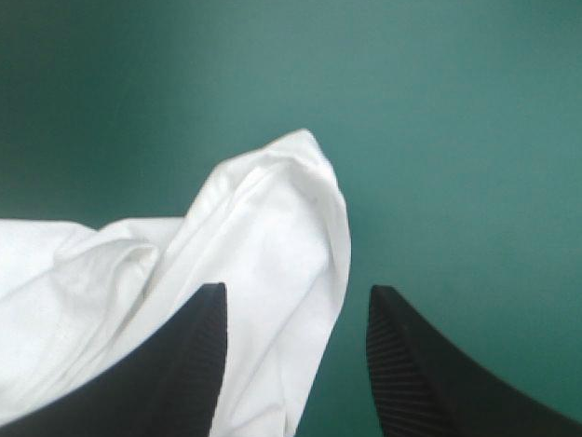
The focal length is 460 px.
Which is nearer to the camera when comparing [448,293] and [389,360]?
[389,360]

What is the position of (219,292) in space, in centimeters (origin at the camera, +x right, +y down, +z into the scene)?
(-1.7, 1.8, 11.2)

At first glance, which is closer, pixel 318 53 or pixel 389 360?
pixel 389 360

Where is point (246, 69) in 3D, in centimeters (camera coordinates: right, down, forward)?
(-2.3, -7.6, 23.2)

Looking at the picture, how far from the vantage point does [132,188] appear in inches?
9.34

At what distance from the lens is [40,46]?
23.2cm

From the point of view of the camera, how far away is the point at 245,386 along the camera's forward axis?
9.51 inches

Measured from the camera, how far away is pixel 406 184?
0.777 ft

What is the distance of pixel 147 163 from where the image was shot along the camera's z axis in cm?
23.6

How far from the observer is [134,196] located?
23.8 centimetres

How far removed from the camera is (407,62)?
231mm

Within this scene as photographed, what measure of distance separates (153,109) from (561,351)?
0.246 m

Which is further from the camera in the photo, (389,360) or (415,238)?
(415,238)

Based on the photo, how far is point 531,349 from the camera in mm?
245

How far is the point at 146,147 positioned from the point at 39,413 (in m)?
0.185

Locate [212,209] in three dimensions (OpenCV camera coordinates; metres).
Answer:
(-0.040, -0.005, 0.236)

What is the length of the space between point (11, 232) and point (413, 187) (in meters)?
0.207

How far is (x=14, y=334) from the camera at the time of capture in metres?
0.241

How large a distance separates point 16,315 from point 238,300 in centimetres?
11.4

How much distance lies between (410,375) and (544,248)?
18.8 centimetres

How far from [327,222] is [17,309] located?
165 mm
